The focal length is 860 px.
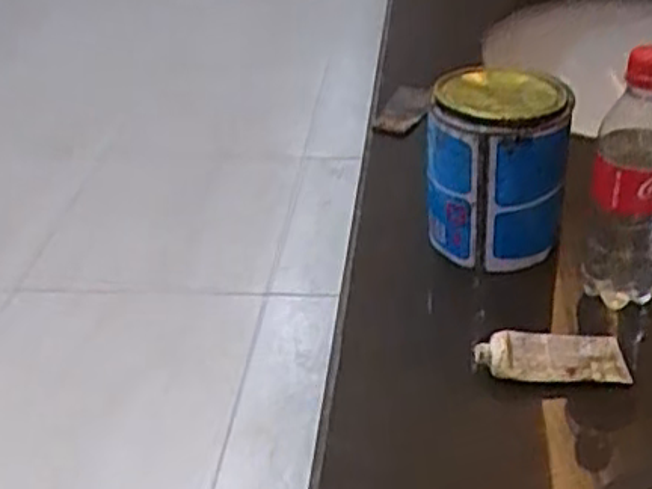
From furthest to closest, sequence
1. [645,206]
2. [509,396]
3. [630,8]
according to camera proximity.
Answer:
[630,8] → [509,396] → [645,206]

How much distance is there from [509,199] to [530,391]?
0.477 ft

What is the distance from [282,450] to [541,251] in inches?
43.90

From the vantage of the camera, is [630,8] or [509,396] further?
[630,8]

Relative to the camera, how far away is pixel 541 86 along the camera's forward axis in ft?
2.090

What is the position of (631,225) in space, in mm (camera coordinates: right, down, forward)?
(206, -13, 572)

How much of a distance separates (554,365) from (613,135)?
0.162m

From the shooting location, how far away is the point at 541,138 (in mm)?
615

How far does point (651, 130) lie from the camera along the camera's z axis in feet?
1.823

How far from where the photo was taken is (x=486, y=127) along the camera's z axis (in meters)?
0.603

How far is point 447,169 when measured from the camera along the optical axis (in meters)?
0.631

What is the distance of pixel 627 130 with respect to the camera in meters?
0.566

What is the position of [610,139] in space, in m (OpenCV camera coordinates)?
(0.195, -0.072, 0.581)

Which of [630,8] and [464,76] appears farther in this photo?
[630,8]

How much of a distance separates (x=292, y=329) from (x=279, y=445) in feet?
0.775

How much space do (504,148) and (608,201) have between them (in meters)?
0.081

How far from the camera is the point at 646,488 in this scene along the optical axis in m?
0.518

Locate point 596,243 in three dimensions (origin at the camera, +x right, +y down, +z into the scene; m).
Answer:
(0.194, -0.001, 0.608)

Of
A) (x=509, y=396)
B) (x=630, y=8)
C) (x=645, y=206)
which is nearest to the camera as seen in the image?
(x=645, y=206)

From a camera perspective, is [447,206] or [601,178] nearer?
[601,178]

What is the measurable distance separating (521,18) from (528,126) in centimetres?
58.5

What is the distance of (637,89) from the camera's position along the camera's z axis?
0.539 m

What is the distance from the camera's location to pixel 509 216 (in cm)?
65.2
